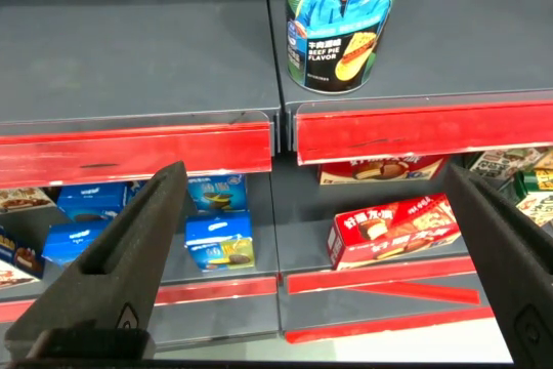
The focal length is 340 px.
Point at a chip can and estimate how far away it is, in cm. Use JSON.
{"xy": [334, 27], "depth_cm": 20.7}
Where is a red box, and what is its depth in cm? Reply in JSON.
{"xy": [378, 234], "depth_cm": 51.9}
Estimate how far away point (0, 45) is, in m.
0.267
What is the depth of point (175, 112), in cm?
23.8
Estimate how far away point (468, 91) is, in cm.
25.2
